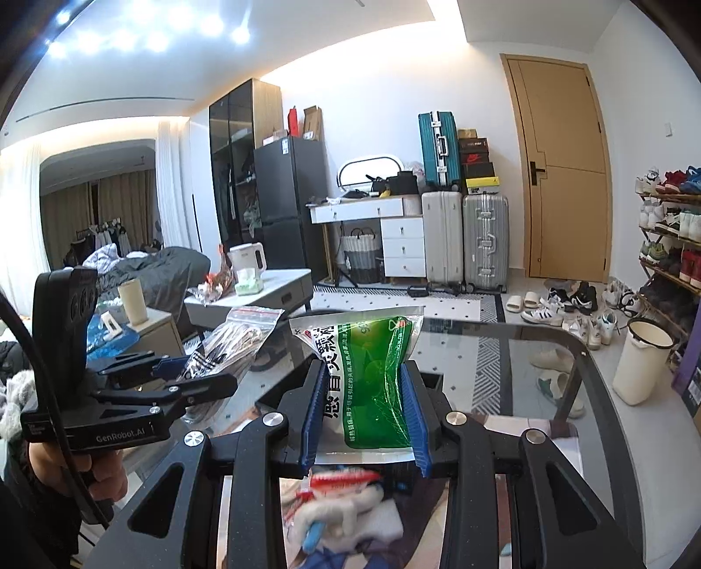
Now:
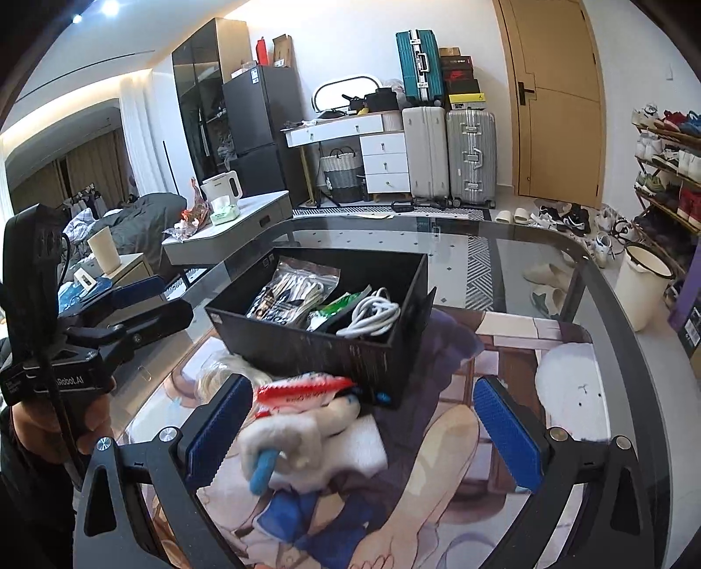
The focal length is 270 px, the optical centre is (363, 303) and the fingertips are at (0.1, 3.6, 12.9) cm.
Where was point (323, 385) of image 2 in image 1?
[359, 478]
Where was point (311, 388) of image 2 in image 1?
[350, 480]
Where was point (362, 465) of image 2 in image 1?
[383, 535]
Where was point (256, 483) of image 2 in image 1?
[308, 544]
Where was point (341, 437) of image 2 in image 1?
[368, 514]
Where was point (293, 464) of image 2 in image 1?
[333, 532]
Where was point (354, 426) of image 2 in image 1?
[379, 507]
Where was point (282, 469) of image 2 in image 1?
[325, 536]
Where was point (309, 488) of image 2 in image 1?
[341, 549]
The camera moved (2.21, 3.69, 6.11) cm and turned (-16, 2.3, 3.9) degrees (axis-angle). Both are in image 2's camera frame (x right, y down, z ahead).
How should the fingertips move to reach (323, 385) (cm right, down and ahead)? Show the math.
In image 1: (359, 478)
Lens distortion: too large to triangulate
Depth ≈ 16.7 cm
Right of the camera ≈ -2.6 cm
Down from the camera ≈ 5.3 cm
Offset = (right, down, depth) − fingertips = (-2.6, 5.3, 16.7) − (0.1, 3.6, 12.9) = (-2.7, 1.7, 3.8) cm
Would the fingertips close on that exact spot? no
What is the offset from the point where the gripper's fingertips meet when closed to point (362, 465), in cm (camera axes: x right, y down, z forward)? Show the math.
In image 1: (383, 535)
Lens distortion: too large to triangulate
Depth ≈ 14.7 cm
Right of the camera ≈ -0.1 cm
Down from the camera ≈ 10.2 cm
Offset = (right, down, depth) − fingertips = (-0.1, 10.2, 14.7) − (0.1, 3.6, 12.9) = (-0.2, 6.6, 1.8) cm
Would the fingertips close on that exact spot? no
